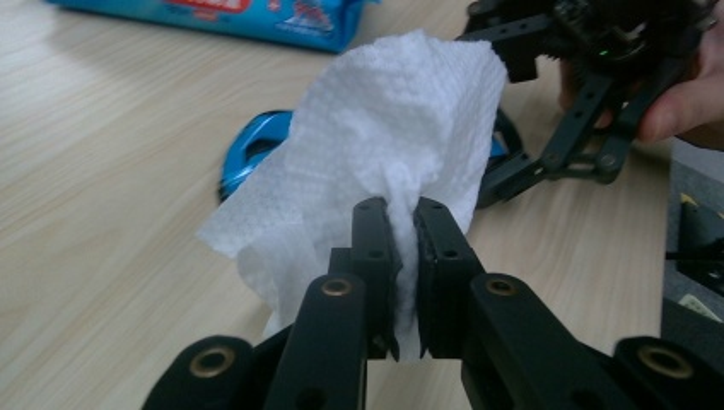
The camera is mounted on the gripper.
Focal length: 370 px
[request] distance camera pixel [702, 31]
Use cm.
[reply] It's roughly 15.5 cm from the lens.
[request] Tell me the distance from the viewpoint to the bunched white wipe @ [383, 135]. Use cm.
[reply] Depth: 9.1 cm.
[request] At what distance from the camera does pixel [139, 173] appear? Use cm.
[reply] The depth is 17.8 cm.
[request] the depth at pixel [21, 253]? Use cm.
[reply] I'd estimate 14.9 cm.
